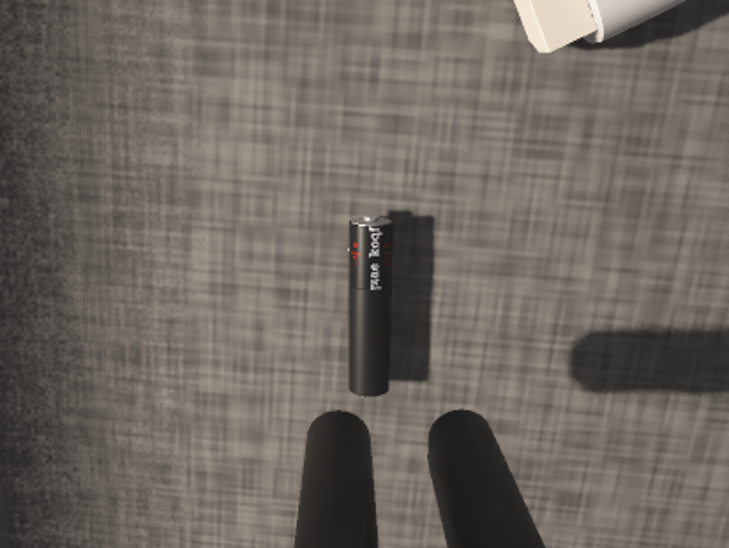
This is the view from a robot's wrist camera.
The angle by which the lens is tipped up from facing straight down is 16 deg.
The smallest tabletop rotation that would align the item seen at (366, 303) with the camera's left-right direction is 89 deg.
